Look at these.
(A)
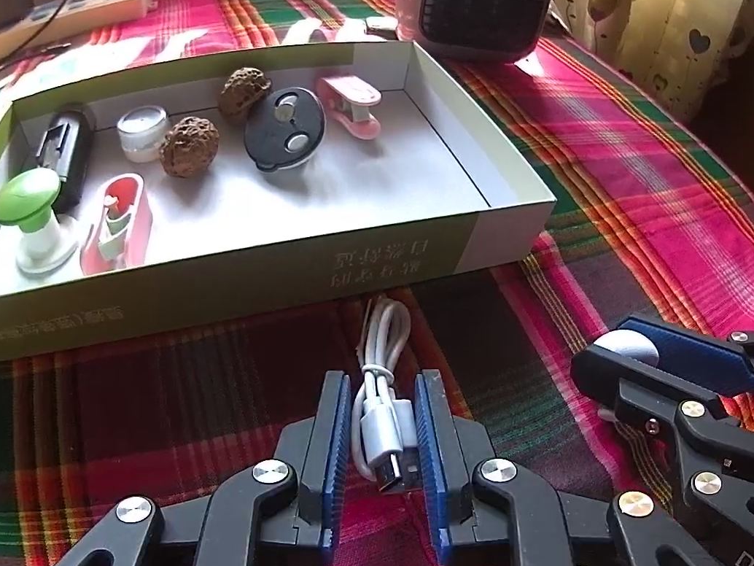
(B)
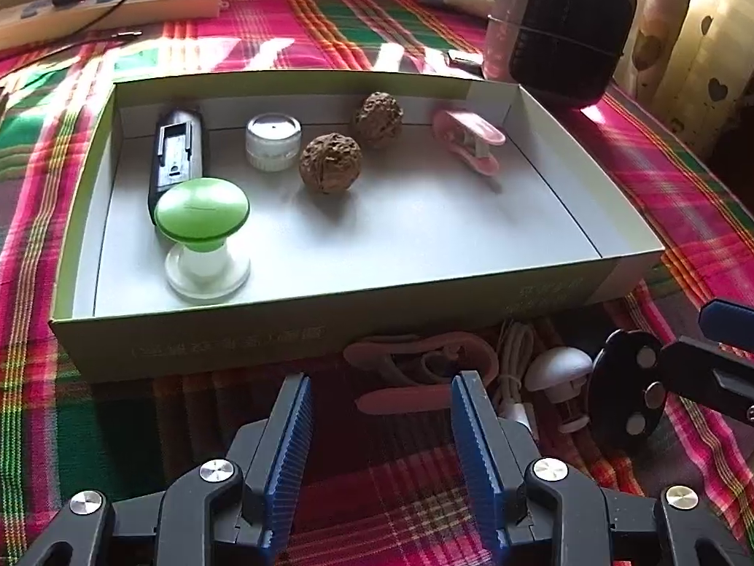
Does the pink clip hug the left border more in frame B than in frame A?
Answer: no
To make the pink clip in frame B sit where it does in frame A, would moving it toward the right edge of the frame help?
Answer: no
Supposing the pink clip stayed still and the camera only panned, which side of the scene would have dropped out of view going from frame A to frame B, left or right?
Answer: right
